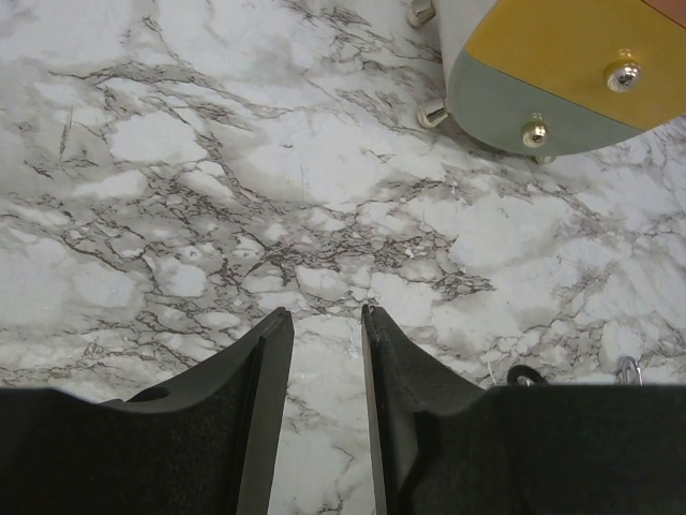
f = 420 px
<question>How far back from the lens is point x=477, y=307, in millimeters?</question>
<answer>I'd estimate 357 mm.</answer>
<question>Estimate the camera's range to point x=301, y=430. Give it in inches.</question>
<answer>I'd estimate 10.3 in.</answer>
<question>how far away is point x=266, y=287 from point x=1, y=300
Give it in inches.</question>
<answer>approx 5.5 in</answer>
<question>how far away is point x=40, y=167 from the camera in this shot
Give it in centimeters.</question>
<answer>That's 24.1 cm.</answer>
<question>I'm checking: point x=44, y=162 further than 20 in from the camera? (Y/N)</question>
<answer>N</answer>
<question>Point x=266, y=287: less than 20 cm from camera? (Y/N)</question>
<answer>N</answer>
